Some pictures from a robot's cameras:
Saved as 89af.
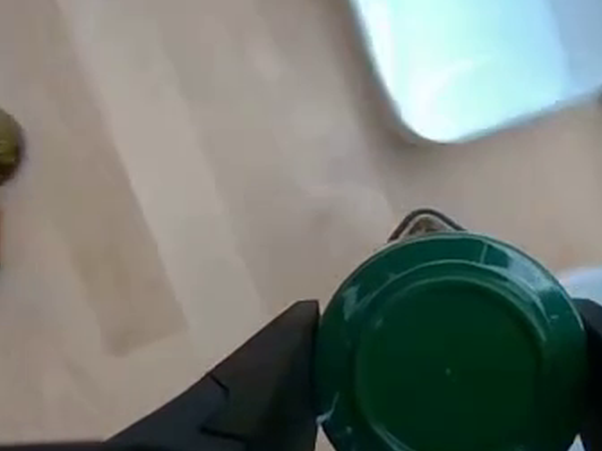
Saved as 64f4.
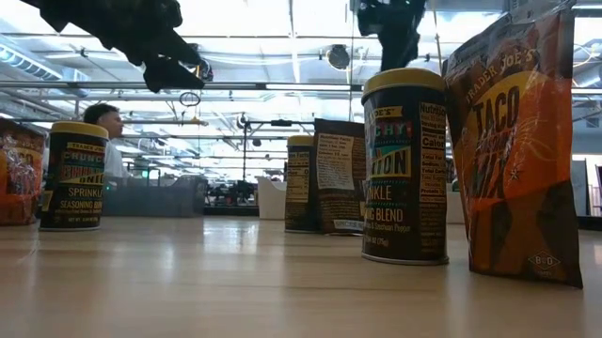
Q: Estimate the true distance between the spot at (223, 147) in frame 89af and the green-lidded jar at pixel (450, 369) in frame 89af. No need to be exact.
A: ~29 centimetres
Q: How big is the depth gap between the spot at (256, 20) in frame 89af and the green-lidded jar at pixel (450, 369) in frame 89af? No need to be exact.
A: ~28 centimetres
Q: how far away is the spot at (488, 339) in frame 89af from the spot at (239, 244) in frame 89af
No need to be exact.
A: ~29 centimetres
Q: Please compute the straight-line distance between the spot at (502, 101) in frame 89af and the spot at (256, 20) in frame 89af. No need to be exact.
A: ~16 centimetres
